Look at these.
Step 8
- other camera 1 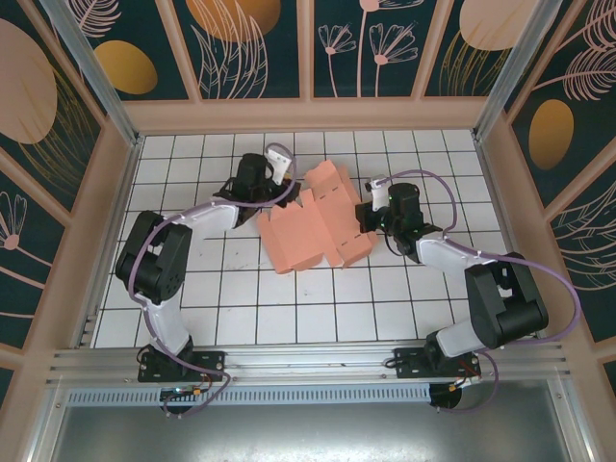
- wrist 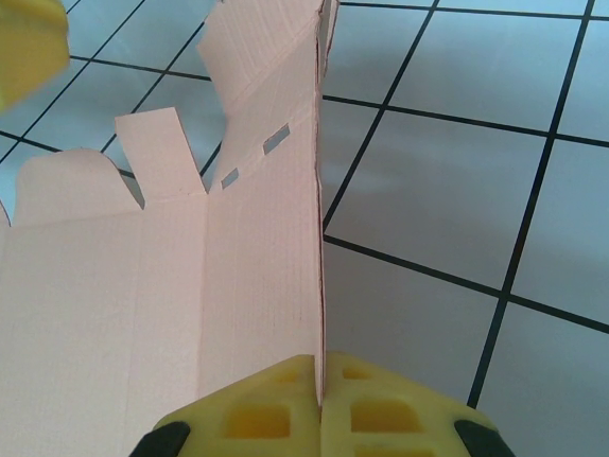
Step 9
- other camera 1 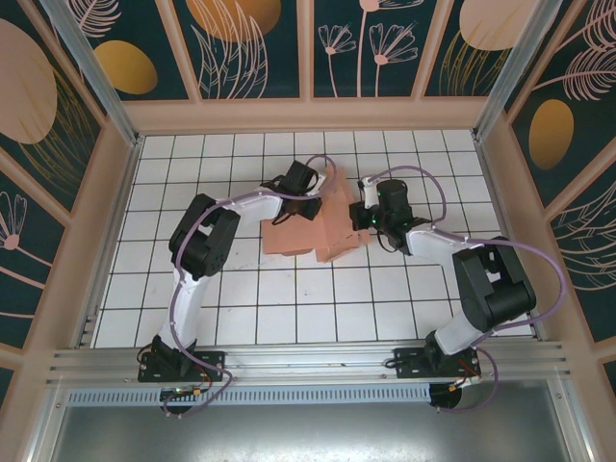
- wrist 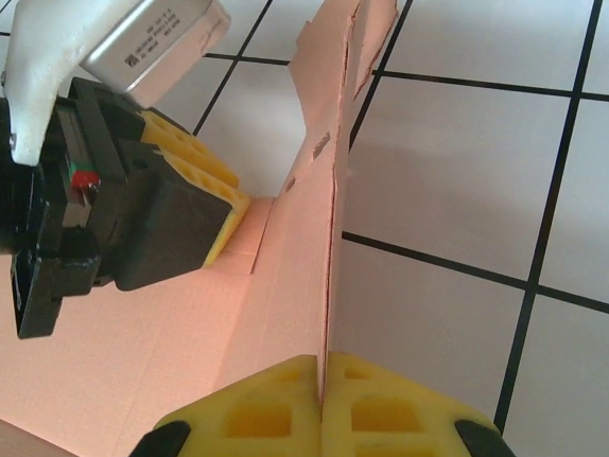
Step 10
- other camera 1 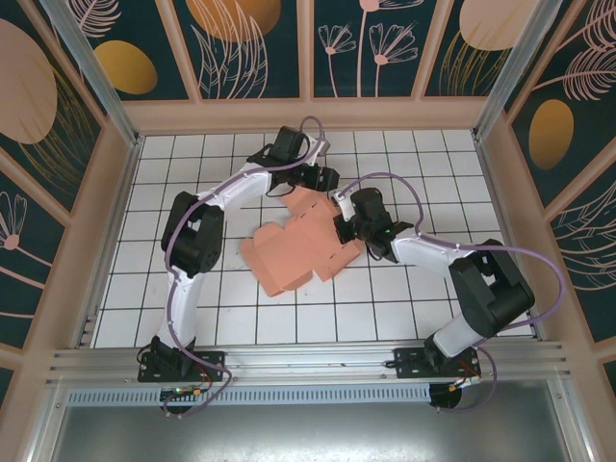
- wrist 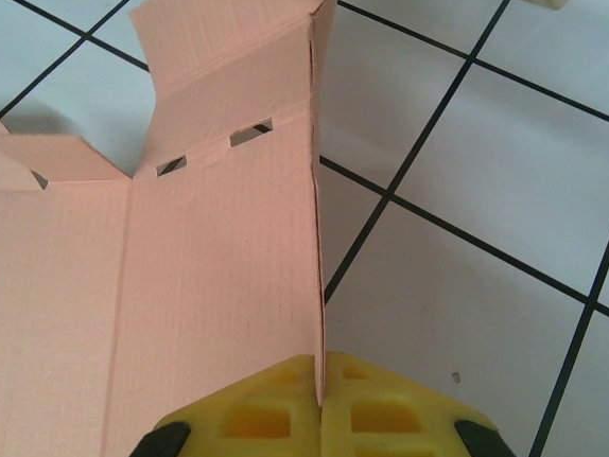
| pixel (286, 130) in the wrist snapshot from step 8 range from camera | 5in. |
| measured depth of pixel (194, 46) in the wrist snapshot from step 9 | 5in. |
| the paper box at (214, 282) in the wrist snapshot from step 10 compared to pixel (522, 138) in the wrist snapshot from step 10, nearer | The paper box at (214, 282) in the wrist snapshot from step 10. |
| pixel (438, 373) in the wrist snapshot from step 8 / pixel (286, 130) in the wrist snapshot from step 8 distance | 5in. |
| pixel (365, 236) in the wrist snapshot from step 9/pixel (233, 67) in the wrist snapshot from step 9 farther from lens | Pixel (233, 67) in the wrist snapshot from step 9. |
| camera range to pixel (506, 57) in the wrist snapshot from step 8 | 10in. |
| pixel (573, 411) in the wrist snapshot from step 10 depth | 6in. |
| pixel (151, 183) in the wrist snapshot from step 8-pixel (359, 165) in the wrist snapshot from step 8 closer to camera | Pixel (151, 183) in the wrist snapshot from step 8. |
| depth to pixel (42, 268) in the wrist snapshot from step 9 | 5in. |
